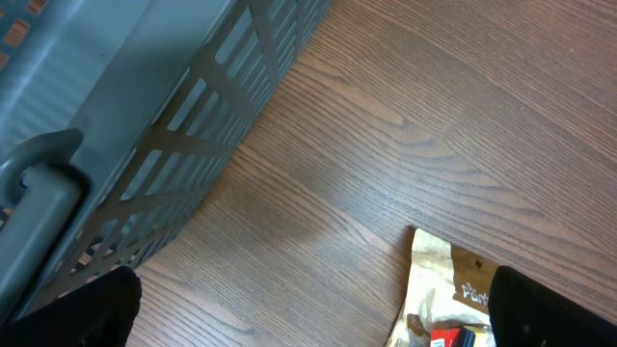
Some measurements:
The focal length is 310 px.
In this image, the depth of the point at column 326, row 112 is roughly 34.5 centimeters.
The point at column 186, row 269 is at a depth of 34.3 centimeters.
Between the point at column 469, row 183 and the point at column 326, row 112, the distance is 17.8 centimeters.
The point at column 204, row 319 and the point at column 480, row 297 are 28.9 centimeters apart.
